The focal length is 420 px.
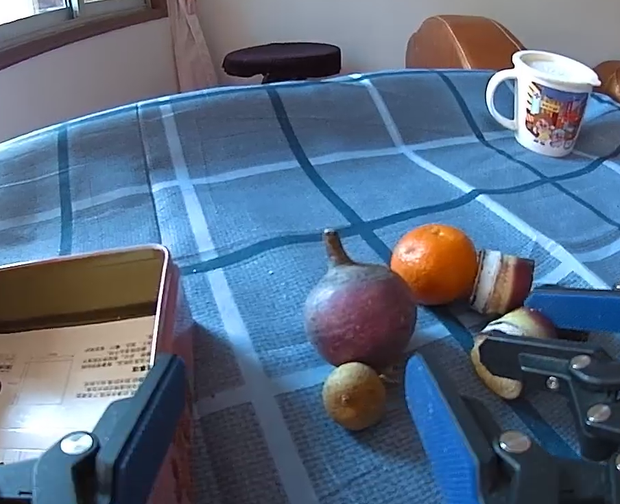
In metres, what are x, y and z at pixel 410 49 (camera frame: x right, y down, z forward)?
(0.501, -0.995, 1.854)

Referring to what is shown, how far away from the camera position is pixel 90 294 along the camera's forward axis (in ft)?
0.662

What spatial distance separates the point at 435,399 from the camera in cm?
9.5

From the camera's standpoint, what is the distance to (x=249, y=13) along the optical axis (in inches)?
85.39

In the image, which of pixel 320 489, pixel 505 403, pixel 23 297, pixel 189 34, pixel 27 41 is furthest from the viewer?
pixel 189 34

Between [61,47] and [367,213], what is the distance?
1532 millimetres

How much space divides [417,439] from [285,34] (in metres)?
2.483

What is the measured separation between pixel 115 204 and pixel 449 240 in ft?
0.810

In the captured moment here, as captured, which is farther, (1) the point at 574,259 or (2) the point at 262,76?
(2) the point at 262,76

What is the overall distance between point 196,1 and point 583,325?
2595 mm

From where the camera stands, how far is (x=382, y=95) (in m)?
0.410

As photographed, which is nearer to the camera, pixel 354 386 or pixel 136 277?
pixel 354 386

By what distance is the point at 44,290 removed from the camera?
0.638 feet

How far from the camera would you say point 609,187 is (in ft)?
1.099

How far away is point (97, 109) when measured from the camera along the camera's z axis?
4.984ft

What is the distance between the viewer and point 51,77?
1214mm

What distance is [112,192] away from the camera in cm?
31.1

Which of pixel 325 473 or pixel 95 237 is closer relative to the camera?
pixel 325 473

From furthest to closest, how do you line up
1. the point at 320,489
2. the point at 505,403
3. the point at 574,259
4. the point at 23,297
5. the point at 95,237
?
the point at 95,237, the point at 574,259, the point at 23,297, the point at 505,403, the point at 320,489

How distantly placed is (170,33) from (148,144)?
2117mm

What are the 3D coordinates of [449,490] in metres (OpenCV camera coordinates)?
(0.031, 0.051, 0.077)

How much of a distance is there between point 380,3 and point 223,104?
216.2 cm

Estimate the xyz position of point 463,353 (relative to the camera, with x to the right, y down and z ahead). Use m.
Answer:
(0.075, 0.049, 0.192)
